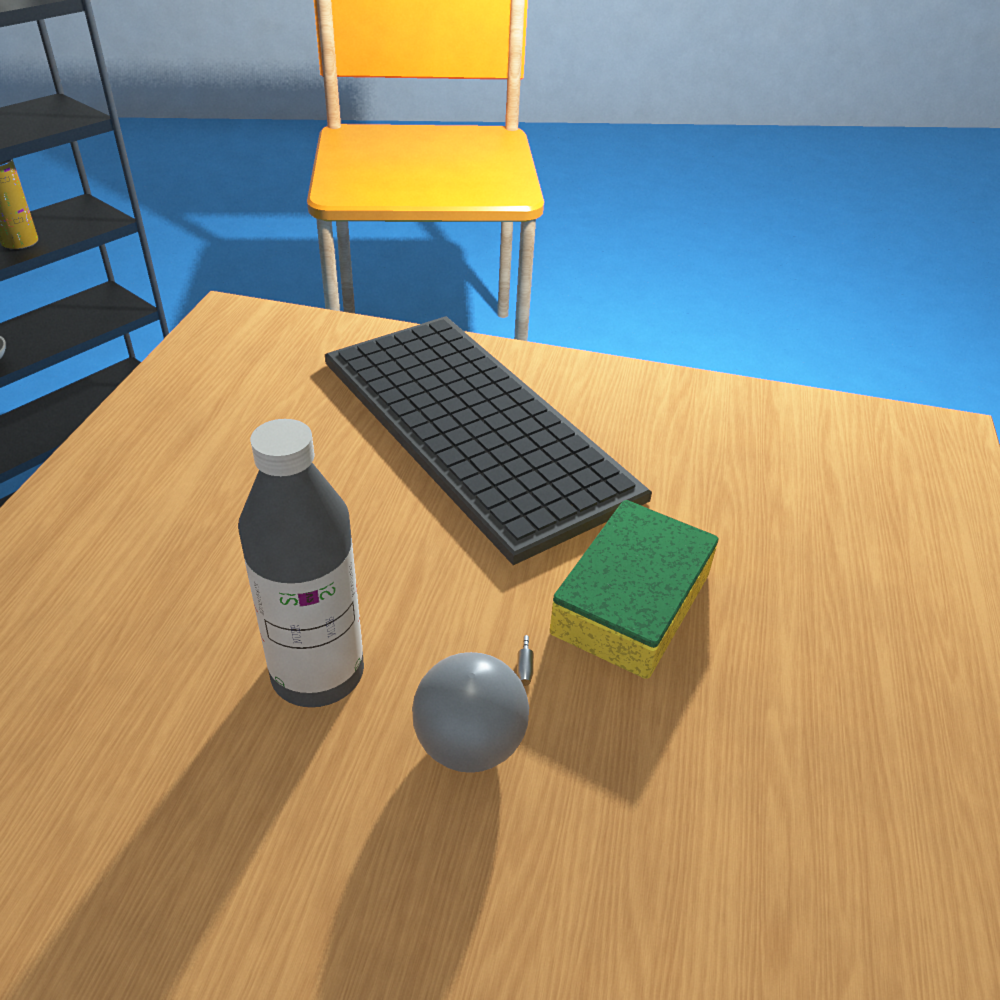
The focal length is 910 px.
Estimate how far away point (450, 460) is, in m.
0.709
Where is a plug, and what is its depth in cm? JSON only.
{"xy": [525, 663], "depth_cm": 57.3}
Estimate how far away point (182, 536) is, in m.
0.660
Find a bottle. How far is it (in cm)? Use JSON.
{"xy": [301, 570], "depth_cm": 47.5}
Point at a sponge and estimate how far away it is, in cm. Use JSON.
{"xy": [633, 587], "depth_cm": 58.8}
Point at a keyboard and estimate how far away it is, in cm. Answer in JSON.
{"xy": [486, 437], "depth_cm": 73.3}
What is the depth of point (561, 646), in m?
0.598
